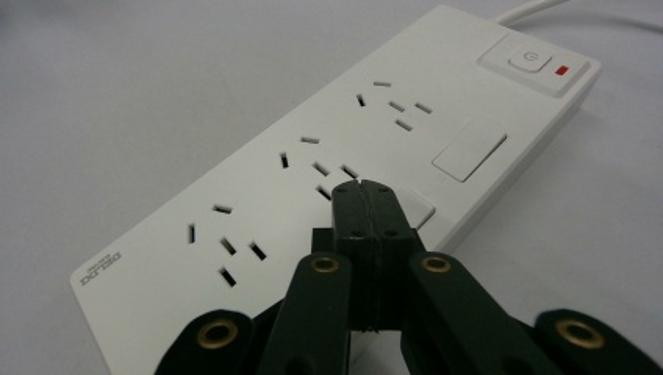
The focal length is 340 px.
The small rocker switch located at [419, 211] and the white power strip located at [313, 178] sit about 0.040 m from each other.
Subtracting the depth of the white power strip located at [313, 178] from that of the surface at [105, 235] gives 0.027 m.
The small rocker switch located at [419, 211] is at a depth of 0.114 m.
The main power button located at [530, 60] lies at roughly 0.145 m from the camera.
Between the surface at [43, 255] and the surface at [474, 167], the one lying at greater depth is the surface at [43, 255].
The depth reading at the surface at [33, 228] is 0.160 m.
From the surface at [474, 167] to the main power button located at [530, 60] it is 0.064 m.
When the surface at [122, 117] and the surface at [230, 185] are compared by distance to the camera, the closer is the surface at [230, 185].
